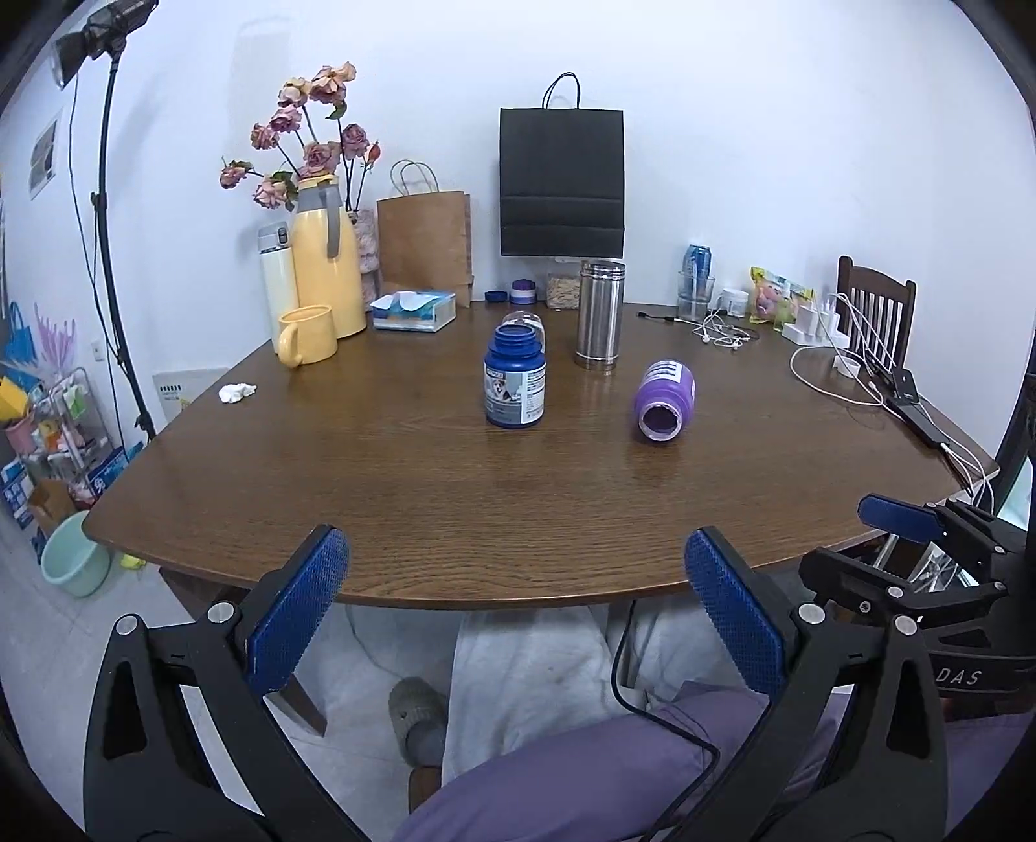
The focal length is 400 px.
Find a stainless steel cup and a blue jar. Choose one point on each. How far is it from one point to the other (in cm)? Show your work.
Stainless steel cup: at (602, 279), depth: about 48.8 cm
Blue jar: at (516, 363), depth: about 37.8 cm
Difference in the image plane: about 16.8 cm
Depth difference = 48.8 - 37.8 = 11.0 cm
Total distance = sqrt(difference in the image plane^2 + depth difference^2) = sqrt(16.8^2 + 11.0^2) = 20.1 cm
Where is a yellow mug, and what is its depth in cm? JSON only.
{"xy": [307, 328], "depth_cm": 55.0}
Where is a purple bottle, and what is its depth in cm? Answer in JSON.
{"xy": [664, 405], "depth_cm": 35.4}
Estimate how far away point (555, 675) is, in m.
0.279
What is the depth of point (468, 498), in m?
0.317
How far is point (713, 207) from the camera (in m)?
0.800
